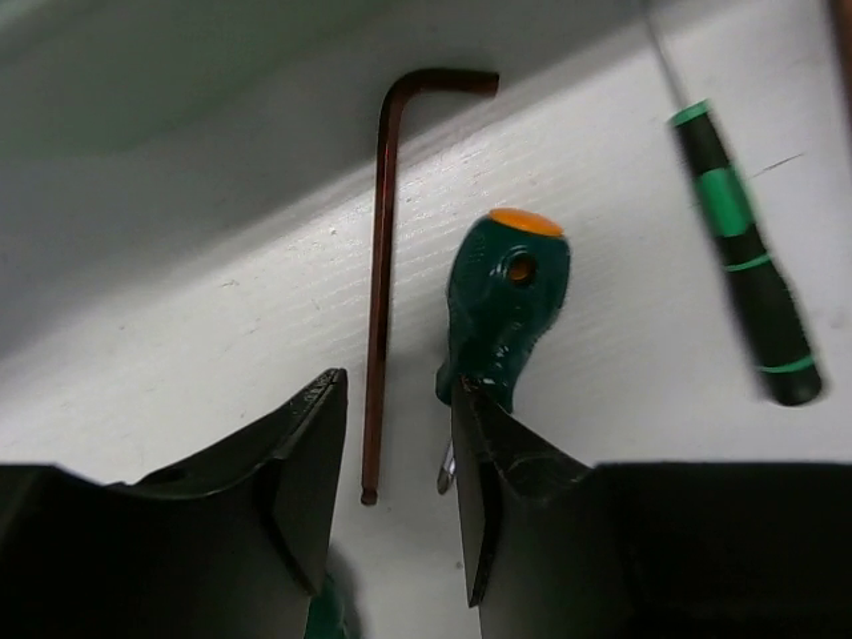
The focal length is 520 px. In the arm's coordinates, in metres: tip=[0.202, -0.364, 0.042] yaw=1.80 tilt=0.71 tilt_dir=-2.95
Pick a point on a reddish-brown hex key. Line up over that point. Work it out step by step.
Reddish-brown hex key: at (481, 83)
Where the gripper would land: (398, 359)
Offset right in the image ~ 0.027 m
Offset up in the image ~ 0.087 m
Image right, in the arm's axes = (cos(yaw), sin(yaw)) = (cos(1.80), sin(1.80)) = (-0.227, 0.974)
Image up, in the arm's axes = (-sin(yaw), cos(yaw)) = (-0.974, -0.227)
Move = offset right * image right + offset up * image up = 0.027 * (-0.227, 0.974) + 0.087 * (-0.974, -0.227) = (-0.091, 0.007) m
Target = tip + move = (0.202, -0.364) + (-0.091, 0.007) = (0.111, -0.357) m
Distance to move = sqrt((-0.091)**2 + 0.007**2) = 0.091 m
Lined up already (within 0.02 m)? 0.091 >= 0.02, so no
